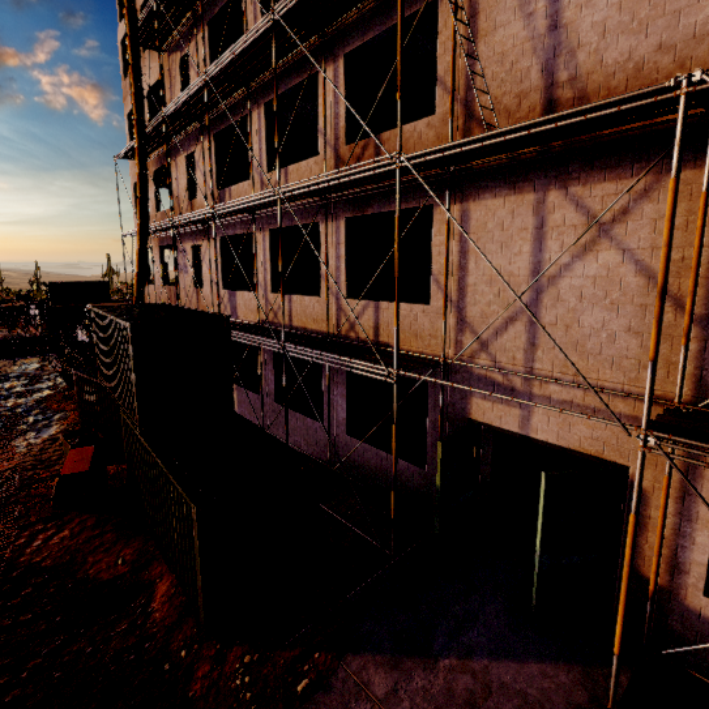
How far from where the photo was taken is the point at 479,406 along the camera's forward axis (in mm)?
8981

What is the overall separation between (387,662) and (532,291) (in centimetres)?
671

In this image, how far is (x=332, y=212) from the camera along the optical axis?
37.8 ft

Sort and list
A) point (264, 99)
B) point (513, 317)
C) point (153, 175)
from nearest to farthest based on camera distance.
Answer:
1. point (513, 317)
2. point (264, 99)
3. point (153, 175)

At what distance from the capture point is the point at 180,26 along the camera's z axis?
16.5 m

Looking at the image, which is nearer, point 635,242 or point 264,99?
point 635,242

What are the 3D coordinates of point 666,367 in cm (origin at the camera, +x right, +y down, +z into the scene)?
(461, 18, 653)

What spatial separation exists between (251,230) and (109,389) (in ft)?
23.8

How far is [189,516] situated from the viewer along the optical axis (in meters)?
7.05

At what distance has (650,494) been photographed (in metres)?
6.95

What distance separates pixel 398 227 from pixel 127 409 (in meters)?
8.37

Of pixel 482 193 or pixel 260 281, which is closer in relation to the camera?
pixel 482 193

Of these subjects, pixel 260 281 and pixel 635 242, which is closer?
pixel 635 242

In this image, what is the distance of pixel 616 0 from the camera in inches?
245

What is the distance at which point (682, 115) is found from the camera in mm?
4574

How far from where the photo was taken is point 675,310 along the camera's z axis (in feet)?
20.8

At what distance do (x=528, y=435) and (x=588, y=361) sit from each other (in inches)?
72.7

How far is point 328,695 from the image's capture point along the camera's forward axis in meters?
6.44

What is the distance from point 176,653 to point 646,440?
25.6 ft

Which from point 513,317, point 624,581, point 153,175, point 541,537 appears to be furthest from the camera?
point 153,175

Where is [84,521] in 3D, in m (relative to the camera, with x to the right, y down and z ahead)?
(-7.00, 4.29, 10.53)

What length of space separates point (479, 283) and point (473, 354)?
1.46m

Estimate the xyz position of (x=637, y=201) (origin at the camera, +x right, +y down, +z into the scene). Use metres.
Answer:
(4.22, -2.30, 6.45)
